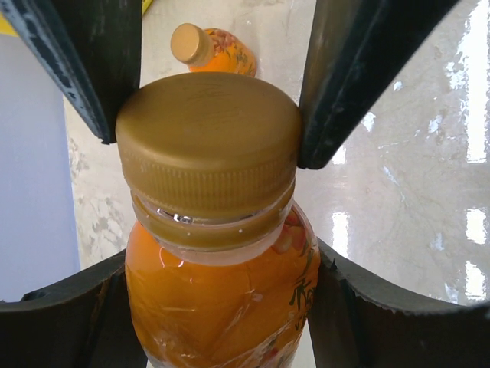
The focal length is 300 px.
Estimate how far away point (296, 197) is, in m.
0.400
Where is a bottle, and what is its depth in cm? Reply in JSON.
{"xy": [210, 49], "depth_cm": 32.4}
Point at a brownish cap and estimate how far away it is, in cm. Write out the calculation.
Position in the image: (191, 45)
Edge pixels: (173, 33), (211, 58)
Size in the image = √((211 - 173)² + (58 - 33)²) = 45 px
Actual size ≈ 4.6 cm
Depth = focal length · actual size / size in the image = 300 · 4.6 / 45 = 30.7 cm
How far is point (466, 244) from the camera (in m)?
0.323
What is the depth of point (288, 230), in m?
0.088
